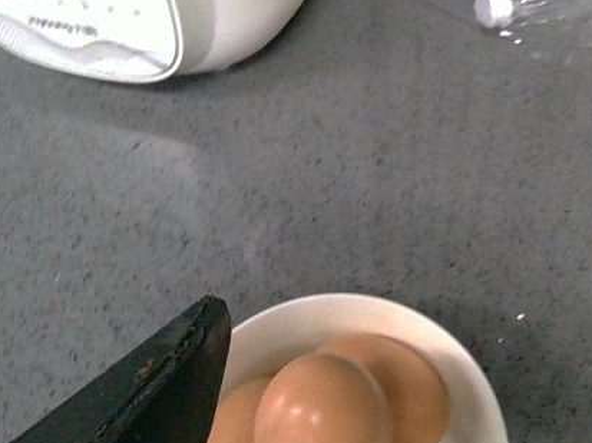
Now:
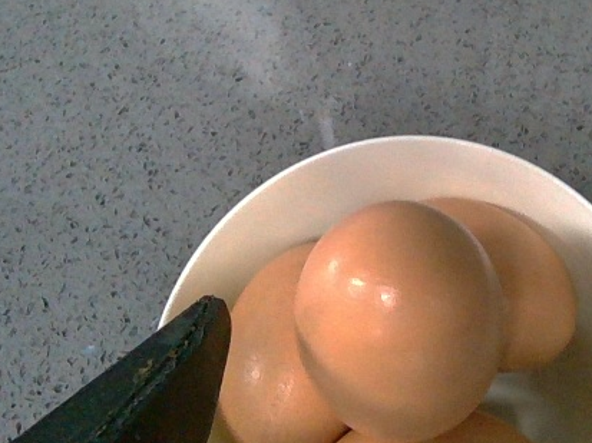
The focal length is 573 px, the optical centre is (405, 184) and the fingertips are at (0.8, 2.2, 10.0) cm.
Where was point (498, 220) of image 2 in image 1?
[391, 352]
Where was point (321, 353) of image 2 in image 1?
out of view
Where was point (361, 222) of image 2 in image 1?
[296, 375]
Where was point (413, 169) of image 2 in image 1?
[329, 316]
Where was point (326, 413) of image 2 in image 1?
out of view
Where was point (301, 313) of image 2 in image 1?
[257, 436]
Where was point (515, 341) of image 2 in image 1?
[402, 441]
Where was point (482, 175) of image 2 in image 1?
[381, 319]
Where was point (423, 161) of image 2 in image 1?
[336, 311]
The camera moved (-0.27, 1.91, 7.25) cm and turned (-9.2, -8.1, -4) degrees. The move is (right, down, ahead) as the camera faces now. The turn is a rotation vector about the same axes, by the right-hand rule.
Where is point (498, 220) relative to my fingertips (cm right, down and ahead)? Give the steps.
Same point in image 1: (391, 352)
Lens distortion: small
Corrected for the turn = (391, 352) rotated by (9.2, 8.1, 4) degrees = (463, 258)
Shift in y = 258 − 220 = 38 px
Pixels from centre = 258 − 184 = 74 px
Depth = (focal length × move down − pixels from centre × move ahead) / shift = (573 × 1.91 − 74 × 7.25) / 38 = (1094.43 − 536.5) / 38 = 557.93 / 38 = 14.7 cm
Right of the camera = (x − centre x) × depth / focal length = (498 − 405) × 14.7 / 573 = 2.4 cm
Down from the camera = (y − centre y) × depth / focal length = (220 − 184) × 14.7 / 573 = 0.9 cm
Offset = (right, down, depth) − fingertips = (2.4, 0.9, 14.7) − (0.8, 2.2, 10.0) = (1.6, -1.3, 4.7) cm
Between the fingers? no
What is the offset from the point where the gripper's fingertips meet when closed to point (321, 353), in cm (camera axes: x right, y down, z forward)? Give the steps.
Same point in image 1: out of view, so can't triangulate
Depth ≈ 10.3 cm
Right of the camera = (x − centre x) × depth / focal length = (321 − 405) × 10.3 / 573 = -1.5 cm
Down from the camera = (y − centre y) × depth / focal length = (353 − 184) × 10.3 / 573 = 3.0 cm
Offset = (right, down, depth) − fingertips = (-1.5, 3.0, 10.3) − (0.8, 2.2, 10.0) = (-2.3, 0.8, 0.3) cm
Between the fingers? maybe
